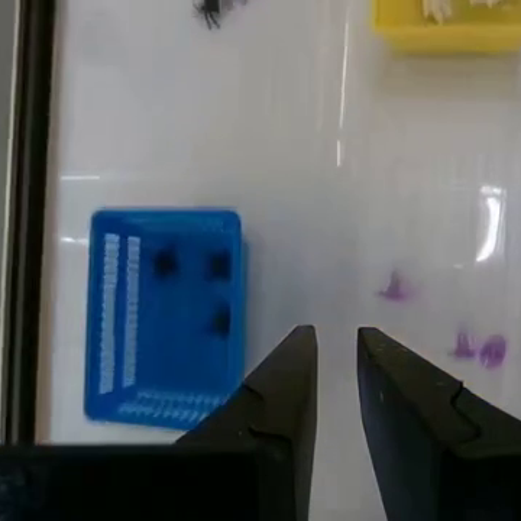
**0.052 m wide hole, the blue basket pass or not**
no

